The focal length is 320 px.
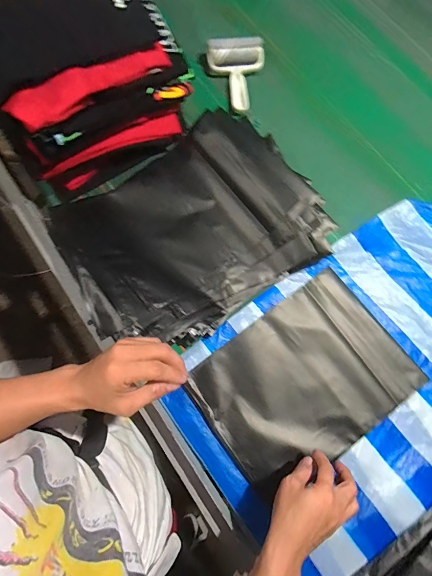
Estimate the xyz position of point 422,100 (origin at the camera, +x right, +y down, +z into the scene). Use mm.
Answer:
(437, -396, 676)

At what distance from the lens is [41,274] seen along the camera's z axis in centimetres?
148.7

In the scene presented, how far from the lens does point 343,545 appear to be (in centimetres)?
50.3

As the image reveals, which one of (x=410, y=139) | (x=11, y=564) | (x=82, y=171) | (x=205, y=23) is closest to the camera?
(x=11, y=564)

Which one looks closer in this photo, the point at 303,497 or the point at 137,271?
the point at 303,497

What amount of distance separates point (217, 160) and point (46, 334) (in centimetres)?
121.5

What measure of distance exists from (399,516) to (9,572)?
1.768ft

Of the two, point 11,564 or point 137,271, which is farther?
point 137,271

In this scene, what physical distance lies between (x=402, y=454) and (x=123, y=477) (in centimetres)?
44.3

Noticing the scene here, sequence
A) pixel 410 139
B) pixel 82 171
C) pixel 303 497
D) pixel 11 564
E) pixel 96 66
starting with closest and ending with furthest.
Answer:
pixel 11 564 → pixel 303 497 → pixel 96 66 → pixel 82 171 → pixel 410 139

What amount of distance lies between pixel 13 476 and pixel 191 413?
0.303 m

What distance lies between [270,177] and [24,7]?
0.428 metres

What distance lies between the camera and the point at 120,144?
1.945ft

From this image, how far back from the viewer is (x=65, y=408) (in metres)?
0.358

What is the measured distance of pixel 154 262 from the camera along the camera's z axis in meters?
0.559

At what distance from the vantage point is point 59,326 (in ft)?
4.675

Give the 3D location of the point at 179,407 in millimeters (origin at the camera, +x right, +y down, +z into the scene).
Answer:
(-62, 200, 536)

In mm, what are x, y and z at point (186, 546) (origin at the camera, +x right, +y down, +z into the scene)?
(-112, 995, 1232)

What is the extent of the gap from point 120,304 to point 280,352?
11.30 inches

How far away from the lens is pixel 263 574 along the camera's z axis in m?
0.376

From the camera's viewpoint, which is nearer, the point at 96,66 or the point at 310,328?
the point at 96,66

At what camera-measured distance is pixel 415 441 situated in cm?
52.5

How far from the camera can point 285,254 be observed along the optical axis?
56.7cm
